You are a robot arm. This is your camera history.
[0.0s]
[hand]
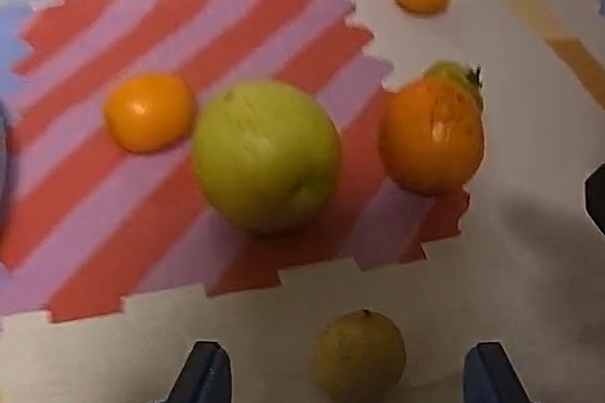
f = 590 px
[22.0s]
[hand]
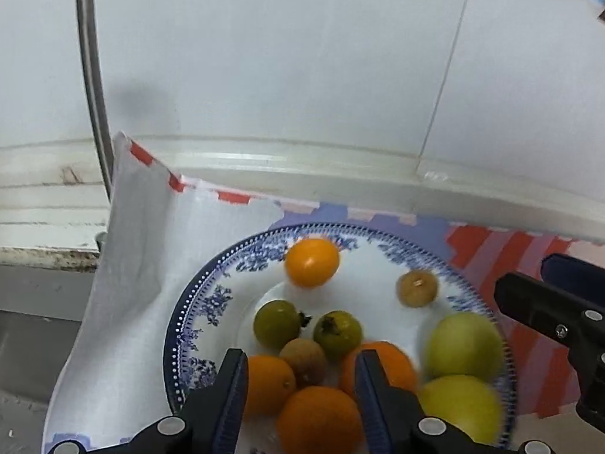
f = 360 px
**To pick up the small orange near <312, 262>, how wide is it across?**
3.7 cm

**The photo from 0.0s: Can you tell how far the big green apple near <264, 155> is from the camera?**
17.5 cm

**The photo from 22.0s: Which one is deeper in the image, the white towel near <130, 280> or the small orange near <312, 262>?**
the small orange

